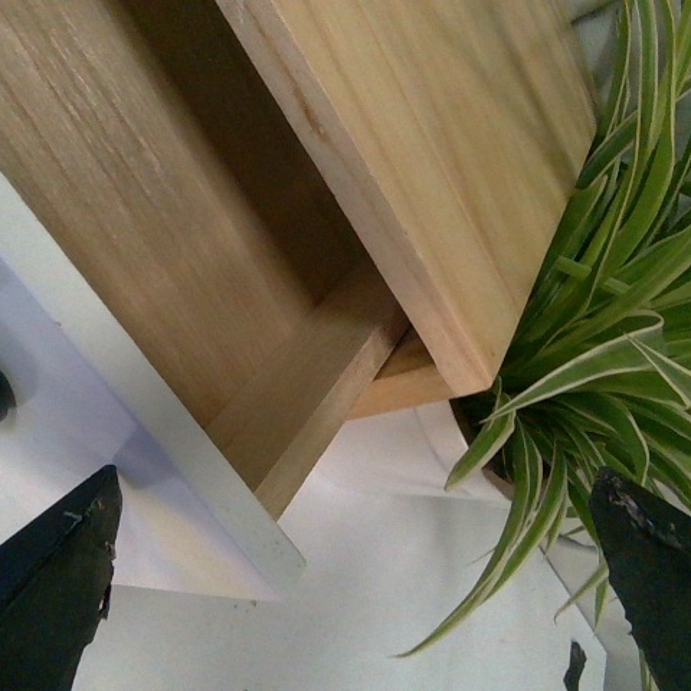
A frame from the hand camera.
how much distance between gripper fingers and the striped-leaf plant near column 615, row 318
In centimetres, please. Reply in plain English. Answer: The distance separating the striped-leaf plant near column 615, row 318 from the fingertips is 18.5 centimetres.
